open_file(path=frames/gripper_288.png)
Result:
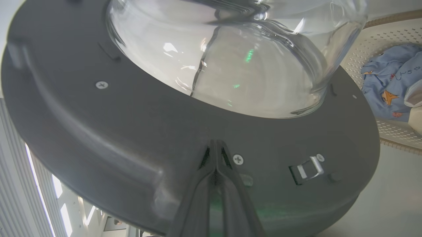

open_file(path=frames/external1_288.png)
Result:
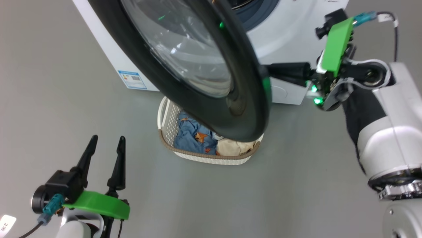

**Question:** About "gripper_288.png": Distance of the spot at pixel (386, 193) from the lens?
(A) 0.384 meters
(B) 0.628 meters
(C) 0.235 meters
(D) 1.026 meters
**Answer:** A

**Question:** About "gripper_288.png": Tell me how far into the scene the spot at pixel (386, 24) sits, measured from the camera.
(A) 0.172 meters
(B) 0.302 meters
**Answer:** B

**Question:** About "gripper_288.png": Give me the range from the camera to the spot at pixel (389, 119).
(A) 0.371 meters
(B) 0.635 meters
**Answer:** A

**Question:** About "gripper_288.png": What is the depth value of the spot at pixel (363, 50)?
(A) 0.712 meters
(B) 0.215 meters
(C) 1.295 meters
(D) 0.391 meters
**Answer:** D

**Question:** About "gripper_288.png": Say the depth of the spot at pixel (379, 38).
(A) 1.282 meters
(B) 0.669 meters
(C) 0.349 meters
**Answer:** C

